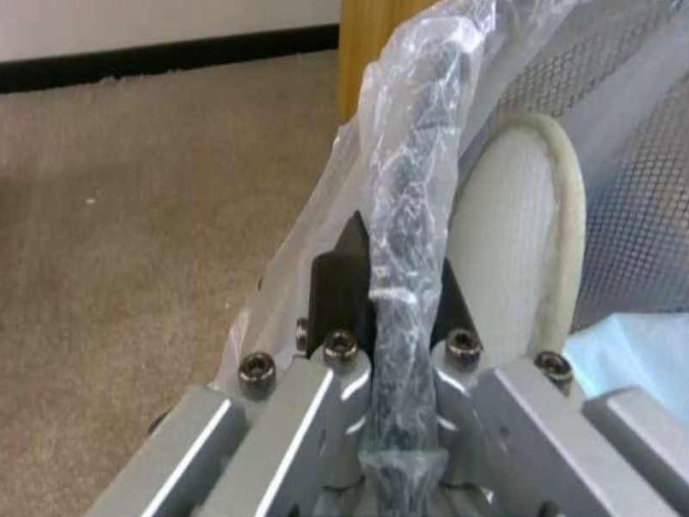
The distance between the camera and the white slipper @ (516, 257) comes out to 14.9 cm.
The distance between the camera and pixel (322, 379) comes out to 8.6 cm.
The distance between the camera and pixel (528, 81) comes out to 16.0 cm.
The distance between the camera and pixel (639, 258) comes out to 20.1 cm.
The distance between the camera and pixel (290, 189) comes out to 66.9 cm.
The distance between the camera and pixel (634, 257) comes out to 20.2 cm.
From where the picture was taken, pixel (40, 60) is about 79.5 cm away.
The camera sees pixel (455, 480) at a depth of 9.8 cm.
